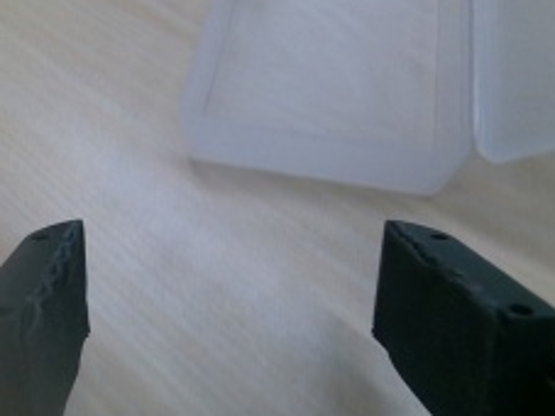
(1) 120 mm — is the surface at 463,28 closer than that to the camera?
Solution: no
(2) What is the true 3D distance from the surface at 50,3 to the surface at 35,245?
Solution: 133 mm
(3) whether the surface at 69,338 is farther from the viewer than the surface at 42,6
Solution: no
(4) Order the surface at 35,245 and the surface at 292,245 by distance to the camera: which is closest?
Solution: the surface at 35,245
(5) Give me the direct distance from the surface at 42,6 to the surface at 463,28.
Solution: 142 mm
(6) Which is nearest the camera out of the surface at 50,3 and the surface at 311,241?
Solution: the surface at 311,241
